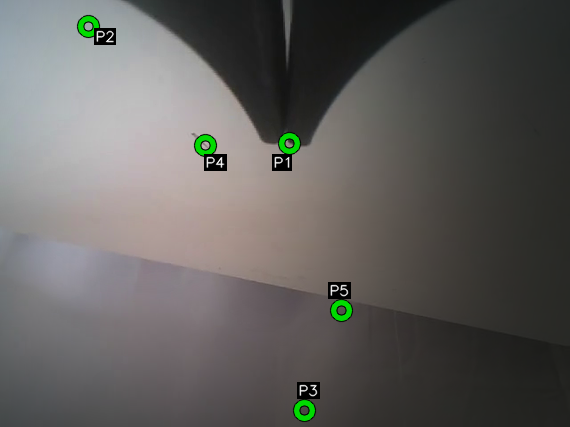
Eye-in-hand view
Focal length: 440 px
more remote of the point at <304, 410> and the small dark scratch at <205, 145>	the point at <304, 410>
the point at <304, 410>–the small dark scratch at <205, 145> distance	389 millimetres
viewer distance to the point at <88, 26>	349 millimetres
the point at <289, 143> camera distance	438 millimetres
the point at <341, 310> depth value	712 millimetres
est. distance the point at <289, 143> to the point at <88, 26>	196 millimetres
